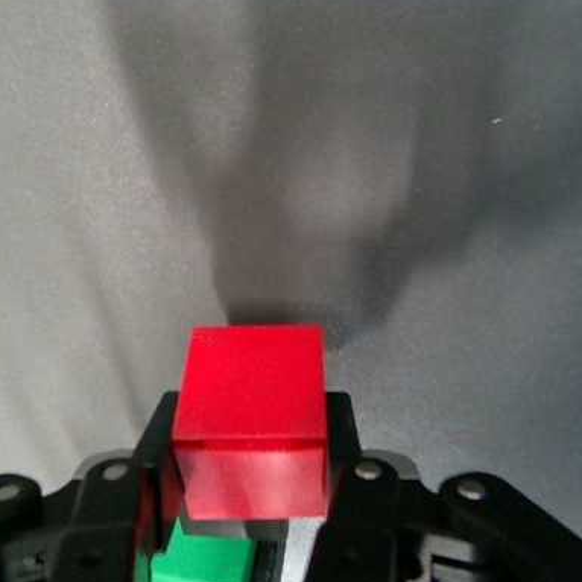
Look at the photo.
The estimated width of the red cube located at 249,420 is 3 cm.
